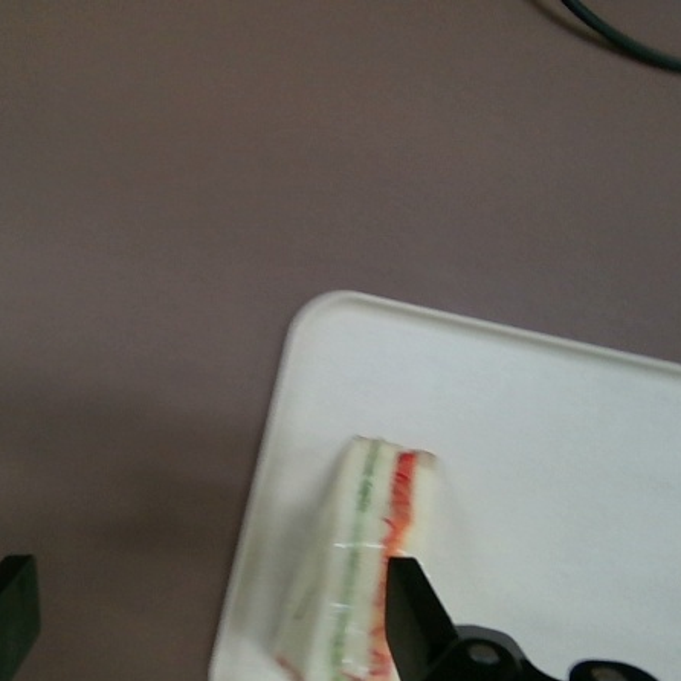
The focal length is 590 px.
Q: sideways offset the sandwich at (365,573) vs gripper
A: 6.4 centimeters right.
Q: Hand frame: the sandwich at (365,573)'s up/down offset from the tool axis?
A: 6.4 centimeters down.
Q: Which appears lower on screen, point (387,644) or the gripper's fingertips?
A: Point (387,644).
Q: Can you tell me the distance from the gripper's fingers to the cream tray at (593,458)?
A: 27.1 centimeters.
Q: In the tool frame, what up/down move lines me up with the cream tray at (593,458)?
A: 2.6 centimeters down.
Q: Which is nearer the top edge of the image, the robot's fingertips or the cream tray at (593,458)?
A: The cream tray at (593,458).
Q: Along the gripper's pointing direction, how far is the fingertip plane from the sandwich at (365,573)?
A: 11.4 centimeters.
